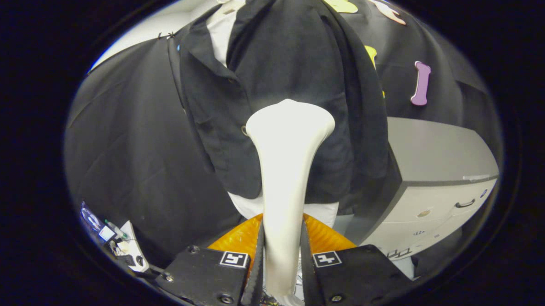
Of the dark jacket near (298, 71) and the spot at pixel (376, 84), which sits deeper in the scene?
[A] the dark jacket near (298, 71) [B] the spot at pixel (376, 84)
A

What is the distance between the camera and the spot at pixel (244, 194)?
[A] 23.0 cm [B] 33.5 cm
B

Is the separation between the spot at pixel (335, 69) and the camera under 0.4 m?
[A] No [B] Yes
B

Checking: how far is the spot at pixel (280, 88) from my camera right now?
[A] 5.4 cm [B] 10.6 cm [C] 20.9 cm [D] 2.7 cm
C

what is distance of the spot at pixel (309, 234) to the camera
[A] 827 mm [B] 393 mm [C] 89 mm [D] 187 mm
C

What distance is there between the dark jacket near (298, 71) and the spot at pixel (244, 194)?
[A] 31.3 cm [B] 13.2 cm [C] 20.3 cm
A

